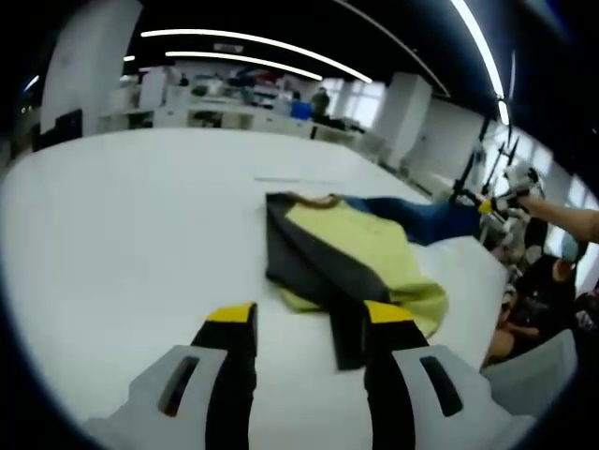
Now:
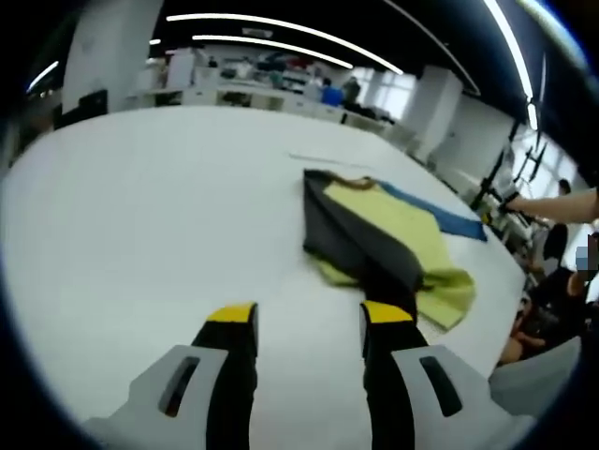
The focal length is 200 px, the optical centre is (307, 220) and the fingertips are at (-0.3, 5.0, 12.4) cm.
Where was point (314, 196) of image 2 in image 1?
[275, 222]
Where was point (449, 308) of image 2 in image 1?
[421, 321]
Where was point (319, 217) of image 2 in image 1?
[281, 243]
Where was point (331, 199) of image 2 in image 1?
[293, 223]
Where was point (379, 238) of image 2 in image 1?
[341, 260]
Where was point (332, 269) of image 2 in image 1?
[294, 296]
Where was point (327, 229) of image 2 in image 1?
[288, 255]
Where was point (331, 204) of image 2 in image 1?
[292, 229]
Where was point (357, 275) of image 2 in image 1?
[318, 300]
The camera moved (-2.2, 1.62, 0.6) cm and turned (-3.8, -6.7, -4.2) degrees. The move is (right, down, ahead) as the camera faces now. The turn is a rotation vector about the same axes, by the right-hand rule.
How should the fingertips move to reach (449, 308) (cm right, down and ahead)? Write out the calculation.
In image 1: (421, 321)
Lens distortion: large, but it has little effect on this depth
Without the rotation = (421, 321) rotated by (3.8, 6.7, 4.2) degrees = (442, 321)
Shift in y = 321 - 308 = 13 px
Pixels from centre = 321 - 220 = 101 px
Depth = (focal length * move down - pixels from centre * move ahead) / shift = (200 * 1.62 - 101 * 0.6) / 13 = (324 - 60.6) / 13 = 263.4 / 13 = 20.3 cm
Right of the camera ≈ 19.6 cm
Down from the camera ≈ 12.1 cm
From the fingertips = (right, down, depth) - fingertips = (19.6, 12.1, 20.3) - (-0.3, 5.0, 12.4) = (19.9, 7.1, 7.9) cm
Would the fingertips close on that exact spot? no
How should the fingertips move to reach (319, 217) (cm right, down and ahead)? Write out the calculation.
In image 1: (281, 243)
Lens distortion: small
Without the rotation = (281, 243) rotated by (3.8, 6.7, 4.2) degrees = (303, 228)
Shift in x = 303 - 319 = -16 px
Pixels from centre = 303 - 307 = -4 px
Depth = (focal length * move right - pixels from centre * move ahead) / shift = (200 * (-2.2) - (-4) * 0.6) / (-16) = (-440 - (-2.4)) / (-16) = -437.6 / (-16) = 27.4 cm
Right of the camera = (x - centre x) * depth / focal length = (319 - 307) * 27.4 / 200 = 1.6 cm
Down from the camera = (y - centre y) * depth / focal length = (217 - 220) * 27.4 / 200 = -0.4 cm
From the fingertips = (right, down, depth) - fingertips = (1.6, -0.4, 27.4) - (-0.3, 5.0, 12.4) = (1.9, -5.4, 15.0) cm
Would the fingertips close on that exact spot? no
